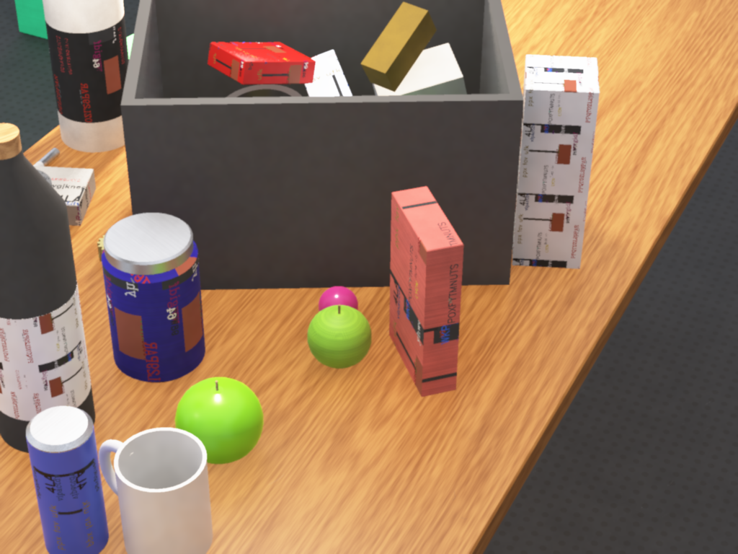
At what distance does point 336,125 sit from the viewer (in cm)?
145.3

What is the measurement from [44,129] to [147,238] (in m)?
1.783

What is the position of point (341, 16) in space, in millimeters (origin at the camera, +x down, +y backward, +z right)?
(-284, -1659, -30)

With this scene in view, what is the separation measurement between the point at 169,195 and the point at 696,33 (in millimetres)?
850

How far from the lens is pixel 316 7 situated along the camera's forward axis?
1652 millimetres

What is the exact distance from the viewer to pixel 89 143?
176.7 centimetres

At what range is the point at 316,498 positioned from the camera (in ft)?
4.364

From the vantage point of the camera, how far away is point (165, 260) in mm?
1368

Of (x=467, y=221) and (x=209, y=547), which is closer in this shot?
(x=209, y=547)

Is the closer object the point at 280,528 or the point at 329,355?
the point at 280,528

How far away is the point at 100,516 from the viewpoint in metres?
1.255

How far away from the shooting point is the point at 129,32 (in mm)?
3429

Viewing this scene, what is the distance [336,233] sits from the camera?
1.530 m

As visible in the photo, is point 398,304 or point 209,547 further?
point 398,304

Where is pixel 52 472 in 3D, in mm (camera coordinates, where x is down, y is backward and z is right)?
(154, -1202, -250)

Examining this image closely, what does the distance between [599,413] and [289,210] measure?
41.50 inches

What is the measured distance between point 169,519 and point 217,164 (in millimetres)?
393
